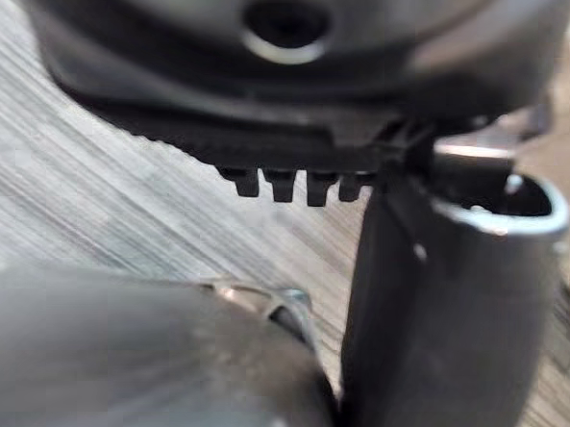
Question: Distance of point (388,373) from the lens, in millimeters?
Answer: 47

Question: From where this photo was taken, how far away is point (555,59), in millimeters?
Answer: 43

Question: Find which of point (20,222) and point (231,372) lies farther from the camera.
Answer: point (20,222)

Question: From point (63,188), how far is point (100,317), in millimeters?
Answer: 626

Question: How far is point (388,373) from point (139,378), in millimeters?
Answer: 52

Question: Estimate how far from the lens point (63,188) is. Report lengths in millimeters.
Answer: 591

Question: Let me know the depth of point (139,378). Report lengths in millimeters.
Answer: 62

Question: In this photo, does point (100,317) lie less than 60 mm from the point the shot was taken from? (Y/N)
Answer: N.

